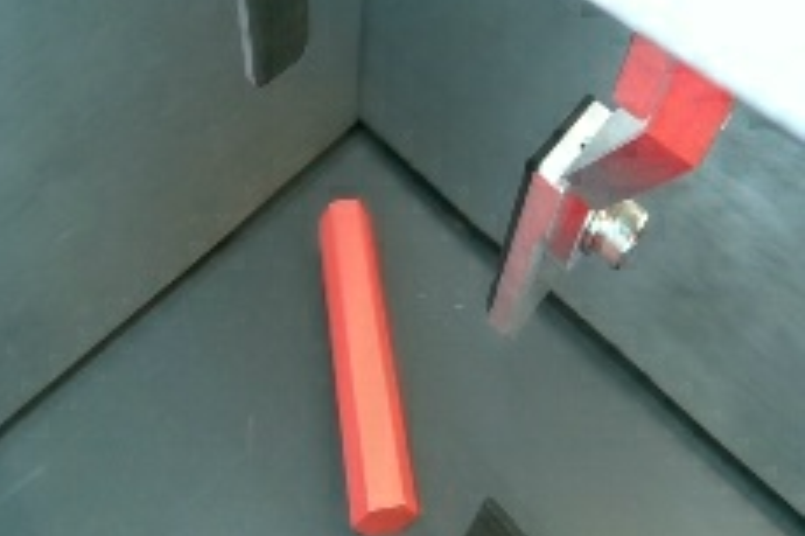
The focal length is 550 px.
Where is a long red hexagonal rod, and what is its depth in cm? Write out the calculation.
Pixel: (372, 411)
Edge pixels: (336, 371), (395, 363)
Apparent span = √((395 - 336)² + (371 - 363)²) = 60 px
Actual span ≈ 3.2 cm
Distance from the camera = focal length · actual span / apparent span = 550 · 3.2 / 60 = 29.3 cm
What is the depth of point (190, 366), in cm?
32.5
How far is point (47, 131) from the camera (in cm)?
30.5
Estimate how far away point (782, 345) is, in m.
0.282
